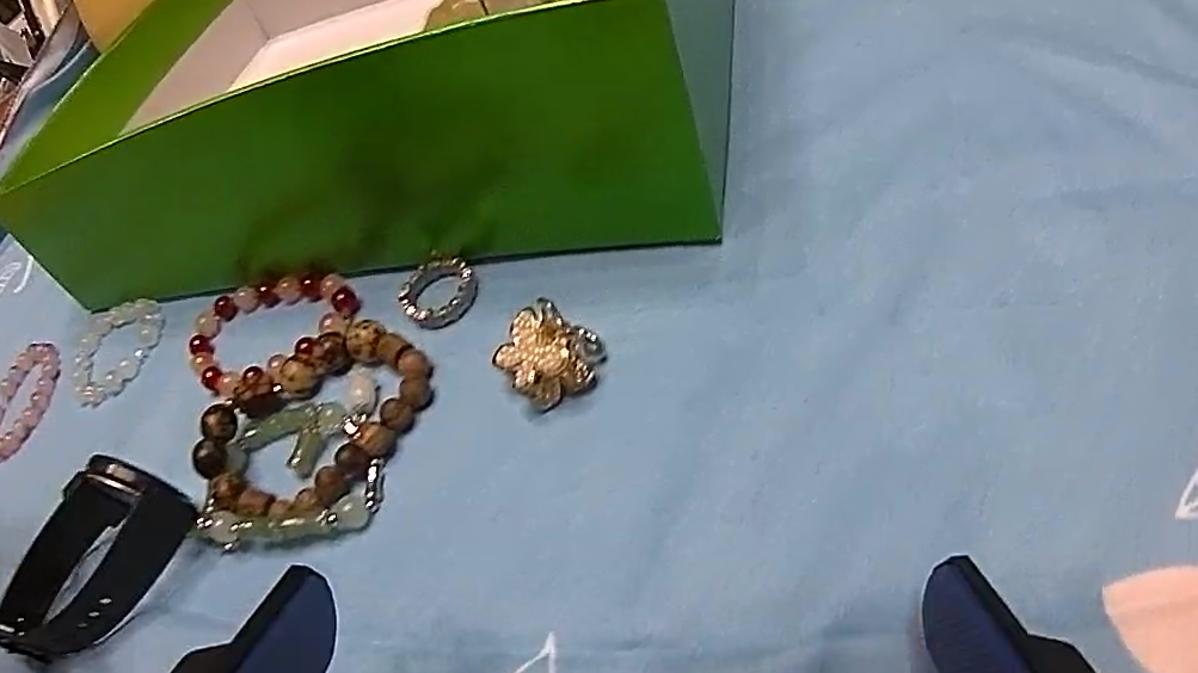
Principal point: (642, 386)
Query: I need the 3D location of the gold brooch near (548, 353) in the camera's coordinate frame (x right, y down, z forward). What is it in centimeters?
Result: (-1.9, -0.2, 16.3)
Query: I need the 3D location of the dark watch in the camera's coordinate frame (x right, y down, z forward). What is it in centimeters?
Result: (-14.4, 3.6, 16.3)
